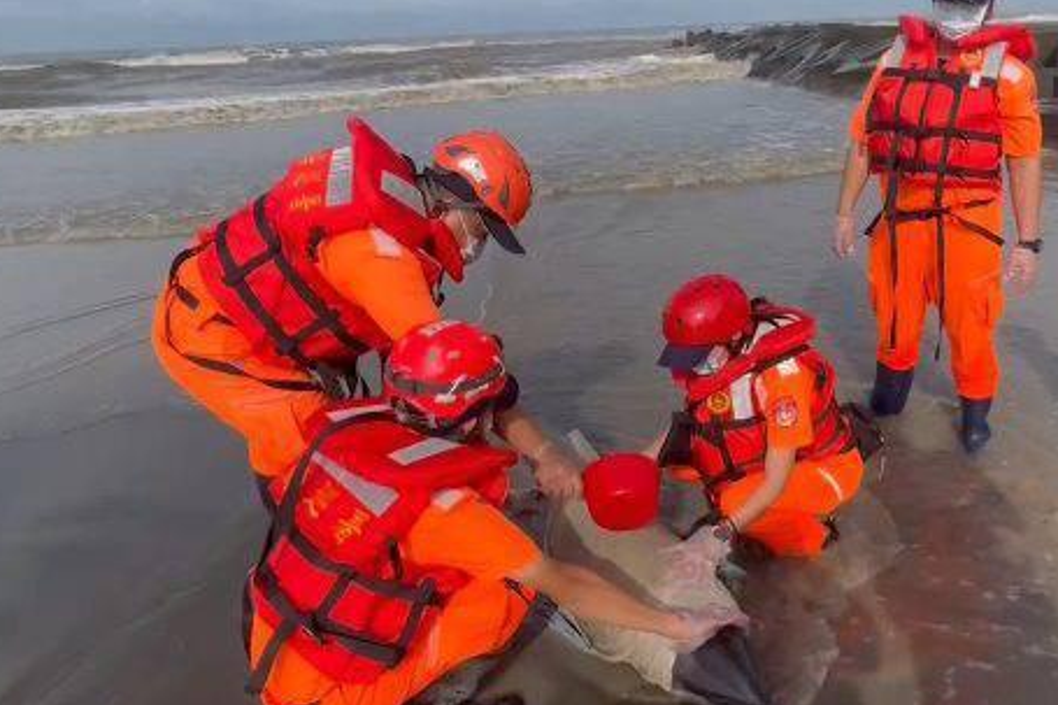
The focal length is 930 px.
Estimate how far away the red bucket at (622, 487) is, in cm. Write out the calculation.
Edge pixels: (581, 492), (661, 492)
True size ≈ 23.5 cm
Size in pixels = 661 - 581 = 80 px
Distance = focal length · true size / size in pixels = 930 · 23.5 / 80 = 273.2 cm
